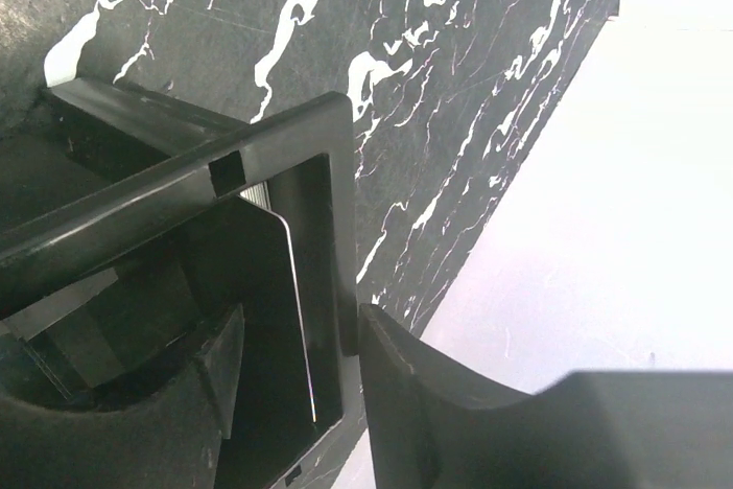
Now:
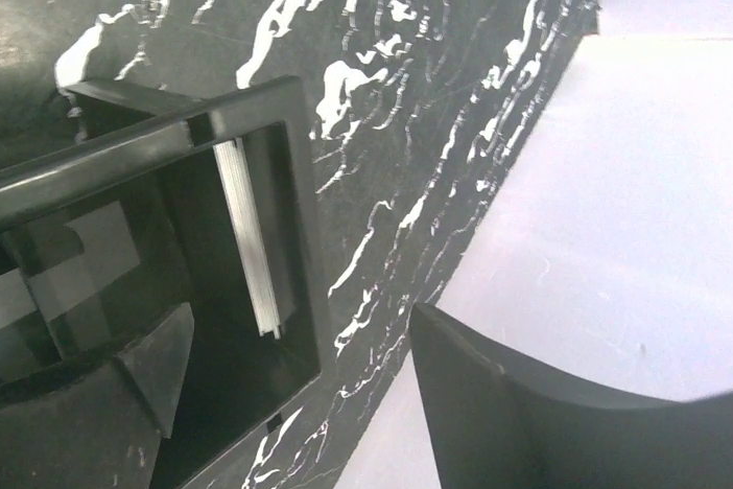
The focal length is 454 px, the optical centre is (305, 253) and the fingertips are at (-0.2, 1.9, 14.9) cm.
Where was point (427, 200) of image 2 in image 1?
[441, 198]
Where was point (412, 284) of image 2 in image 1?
[420, 285]
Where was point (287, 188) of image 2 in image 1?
[321, 223]
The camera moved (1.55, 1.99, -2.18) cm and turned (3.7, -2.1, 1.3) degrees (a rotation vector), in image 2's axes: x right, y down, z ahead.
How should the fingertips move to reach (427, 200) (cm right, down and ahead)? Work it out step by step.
Same point in image 1: (441, 198)
Lens distortion: small
With the camera's turn undone = (441, 198) rotated by (-3.7, 2.1, -1.3) degrees = (458, 224)
Shift in x = 458 - 427 = 31 px
Pixels from centre = 458 - 305 = 153 px
Depth = (focal length · move right - pixels from centre · move ahead) / shift = (454 · 1.55 - 153 · (-2.18)) / 31 = (703.7 - (-333.54)) / 31 = 1037.24 / 31 = 33.5 cm
Right of the camera = (x - centre x) · depth / focal length = (427 - 305) · 33.5 / 454 = 9.0 cm
Down from the camera = (y - centre y) · depth / focal length = (200 - 253) · 33.5 / 454 = -3.9 cm
Offset = (right, down, depth) - fingertips = (9.0, -3.9, 33.5) - (-0.2, 1.9, 14.9) = (9.2, -5.8, 18.6) cm
Between the fingers? no
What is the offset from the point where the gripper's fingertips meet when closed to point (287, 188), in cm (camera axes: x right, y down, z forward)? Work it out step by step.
Same point in image 1: (321, 223)
Lens distortion: small
With the camera's turn undone = (321, 223) rotated by (-3.7, 2.1, -1.3) degrees = (337, 252)
Shift in y = 252 - 188 = 64 px
Pixels from centre = 252 - 253 = -1 px
Depth = (focal length · move down - pixels from centre · move ahead) / shift = (454 · 1.99 - (-1) · (-2.18)) / 64 = (903.46 - 2.18) / 64 = 901.28 / 64 = 14.1 cm
Right of the camera = (x - centre x) · depth / focal length = (287 - 305) · 14.1 / 454 = -0.6 cm
Down from the camera = (y - centre y) · depth / focal length = (188 - 253) · 14.1 / 454 = -2.0 cm
Offset = (right, down, depth) - fingertips = (-0.6, -2.0, 14.1) - (-0.2, 1.9, 14.9) = (-0.4, -3.9, -0.8) cm
Between the fingers? no
